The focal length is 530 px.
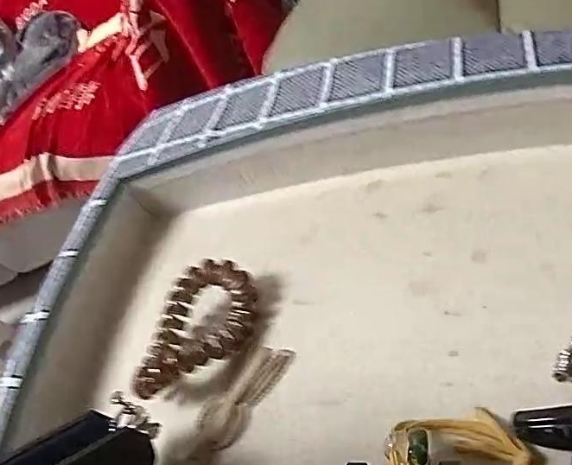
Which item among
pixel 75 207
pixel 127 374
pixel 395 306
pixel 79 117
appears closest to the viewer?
pixel 395 306

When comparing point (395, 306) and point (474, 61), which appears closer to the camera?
point (395, 306)

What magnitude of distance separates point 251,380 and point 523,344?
92mm

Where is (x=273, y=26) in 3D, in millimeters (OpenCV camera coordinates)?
(-28, -291, 713)

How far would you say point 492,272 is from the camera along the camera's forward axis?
6.44 inches

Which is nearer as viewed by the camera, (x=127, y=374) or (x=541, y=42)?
(x=127, y=374)

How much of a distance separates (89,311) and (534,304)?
19.4 cm

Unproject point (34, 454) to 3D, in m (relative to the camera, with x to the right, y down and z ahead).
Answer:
(-0.083, 0.063, 0.145)

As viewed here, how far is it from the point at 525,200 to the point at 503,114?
3.6 centimetres

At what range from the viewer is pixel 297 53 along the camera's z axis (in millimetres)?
536

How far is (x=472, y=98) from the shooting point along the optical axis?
19.1 cm

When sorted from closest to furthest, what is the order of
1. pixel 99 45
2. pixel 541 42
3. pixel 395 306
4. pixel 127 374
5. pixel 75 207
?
pixel 395 306, pixel 127 374, pixel 541 42, pixel 75 207, pixel 99 45

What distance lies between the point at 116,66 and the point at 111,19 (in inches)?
19.98

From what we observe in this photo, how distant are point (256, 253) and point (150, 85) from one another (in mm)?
614

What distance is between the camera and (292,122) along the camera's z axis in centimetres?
22.7

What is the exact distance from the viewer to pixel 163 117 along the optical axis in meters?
0.39

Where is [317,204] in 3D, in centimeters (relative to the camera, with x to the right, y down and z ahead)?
(1.3, -1.2, 22.9)

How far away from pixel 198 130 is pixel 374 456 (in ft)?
0.84

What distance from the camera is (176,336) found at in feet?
0.66

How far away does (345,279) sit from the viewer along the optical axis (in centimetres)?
19.2

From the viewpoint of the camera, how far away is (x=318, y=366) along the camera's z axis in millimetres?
171

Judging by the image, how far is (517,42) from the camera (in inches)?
10.14

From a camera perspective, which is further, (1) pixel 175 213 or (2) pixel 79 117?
(2) pixel 79 117
